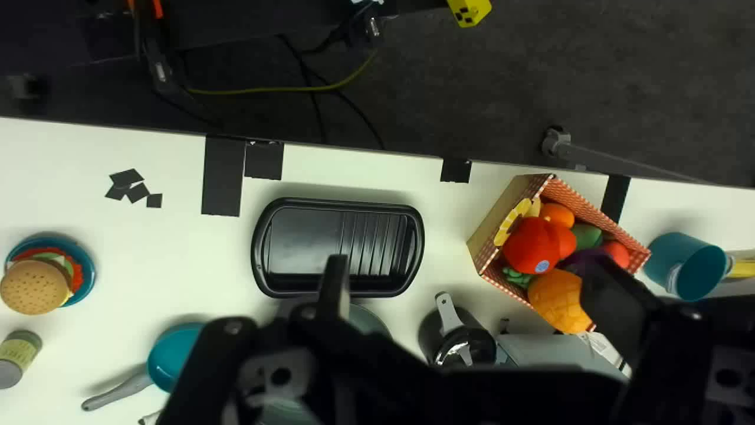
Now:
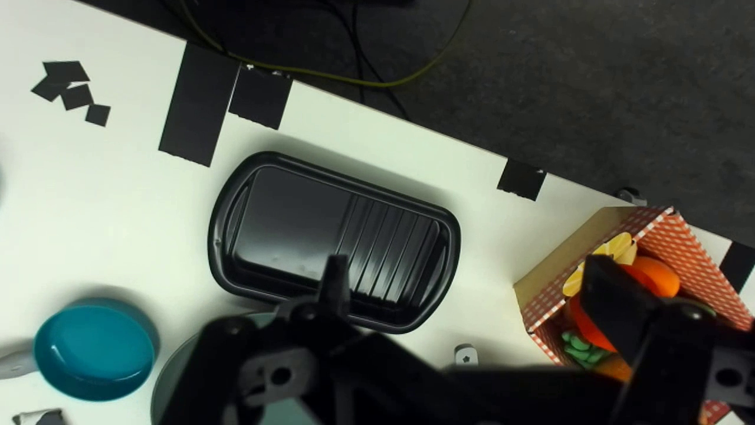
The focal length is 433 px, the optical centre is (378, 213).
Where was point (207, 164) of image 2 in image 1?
[237, 215]
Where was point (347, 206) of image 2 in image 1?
[340, 220]
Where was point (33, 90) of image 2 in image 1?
[106, 195]
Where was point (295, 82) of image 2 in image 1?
[285, 145]
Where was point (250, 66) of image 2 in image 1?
[252, 142]
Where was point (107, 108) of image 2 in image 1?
[160, 195]
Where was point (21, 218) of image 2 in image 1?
[116, 284]
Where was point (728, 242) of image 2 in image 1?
[606, 177]
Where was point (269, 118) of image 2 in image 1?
[273, 174]
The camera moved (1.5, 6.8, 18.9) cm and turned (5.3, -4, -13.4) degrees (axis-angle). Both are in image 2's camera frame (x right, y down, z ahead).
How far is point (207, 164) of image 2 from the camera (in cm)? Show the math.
In image 1: (237, 215)
Lens distortion: small
With the camera's turn undone = (237, 215) rotated by (-5.3, 4, 13.4) degrees = (268, 226)
Parallax in y = 226 - 164 = 62 px
Pixels from centre = 226 - 213 = 13 px
Depth = (focal length × move down - pixels from centre × move ahead) / parallax = (433 × 6.8 - 13 × 18.9) / 62 = (2944.4 - 245.7) / 62 = 2698.7 / 62 = 43.5 cm
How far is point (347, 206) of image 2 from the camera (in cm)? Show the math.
In image 1: (340, 220)
Lens distortion: small
With the camera's turn undone = (340, 220) rotated by (-5.3, 4, 13.4) degrees = (365, 254)
Parallax in y = 254 - 206 = 48 px
Pixels from centre = 254 - 213 = 41 px
Depth = (focal length × move down - pixels from centre × move ahead) / parallax = (433 × 6.8 - 41 × 18.9) / 48 = (2944.4 - 774.9) / 48 = 2169.5 / 48 = 45.2 cm
